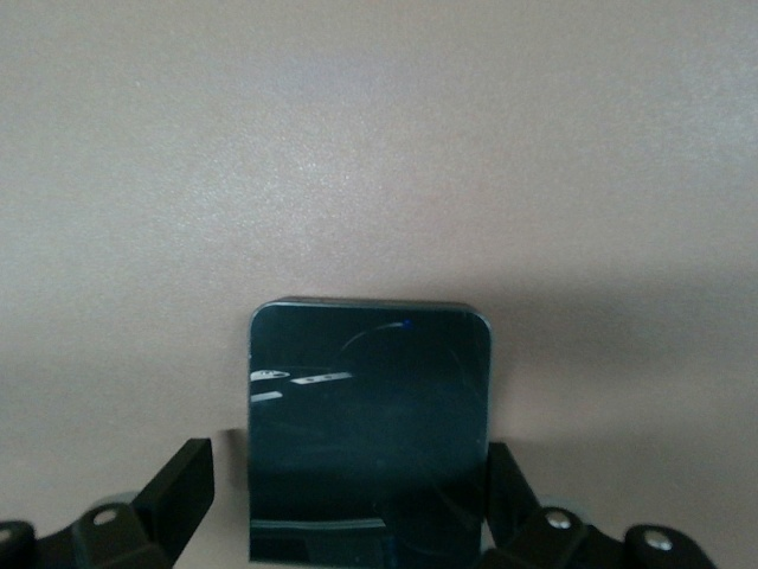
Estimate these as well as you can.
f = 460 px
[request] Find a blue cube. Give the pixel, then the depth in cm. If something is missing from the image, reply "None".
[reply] None
